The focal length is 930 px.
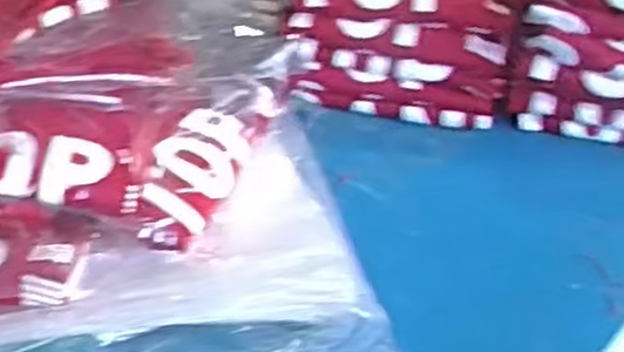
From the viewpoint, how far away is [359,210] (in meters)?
0.770

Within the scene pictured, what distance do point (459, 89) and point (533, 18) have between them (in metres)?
0.086

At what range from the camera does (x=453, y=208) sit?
29.83 inches

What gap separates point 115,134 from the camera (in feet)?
2.187

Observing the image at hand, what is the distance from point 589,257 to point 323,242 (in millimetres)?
201

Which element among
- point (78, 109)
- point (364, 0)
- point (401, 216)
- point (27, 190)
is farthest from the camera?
point (364, 0)

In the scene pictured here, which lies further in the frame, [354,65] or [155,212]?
[354,65]

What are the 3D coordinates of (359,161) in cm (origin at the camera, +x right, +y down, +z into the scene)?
(3.9, -1.3, 83.1)

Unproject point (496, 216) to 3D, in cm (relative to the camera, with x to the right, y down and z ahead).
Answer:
(14.1, 3.1, 76.1)

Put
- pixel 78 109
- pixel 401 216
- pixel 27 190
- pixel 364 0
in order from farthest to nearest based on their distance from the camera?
1. pixel 364 0
2. pixel 401 216
3. pixel 78 109
4. pixel 27 190

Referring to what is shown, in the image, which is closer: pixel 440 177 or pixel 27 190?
pixel 27 190

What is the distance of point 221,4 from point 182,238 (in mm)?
349

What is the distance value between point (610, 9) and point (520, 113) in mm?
121

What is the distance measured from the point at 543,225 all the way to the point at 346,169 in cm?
17.1

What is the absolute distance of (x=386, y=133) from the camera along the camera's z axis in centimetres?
85.0

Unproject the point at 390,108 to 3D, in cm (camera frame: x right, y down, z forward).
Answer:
(6.8, -6.1, 86.6)

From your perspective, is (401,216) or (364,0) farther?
(364,0)

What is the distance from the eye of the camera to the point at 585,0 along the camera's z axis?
0.786 metres

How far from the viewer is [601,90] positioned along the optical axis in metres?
0.827

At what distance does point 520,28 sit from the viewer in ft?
2.714

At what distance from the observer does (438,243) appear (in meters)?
0.724

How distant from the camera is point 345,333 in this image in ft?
1.963

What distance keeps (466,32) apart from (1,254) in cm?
44.6
